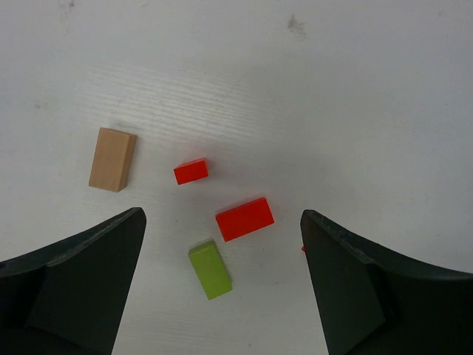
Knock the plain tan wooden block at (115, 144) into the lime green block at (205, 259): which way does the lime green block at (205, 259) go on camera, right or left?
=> right
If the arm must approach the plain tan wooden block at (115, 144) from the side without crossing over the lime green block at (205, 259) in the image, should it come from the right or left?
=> left
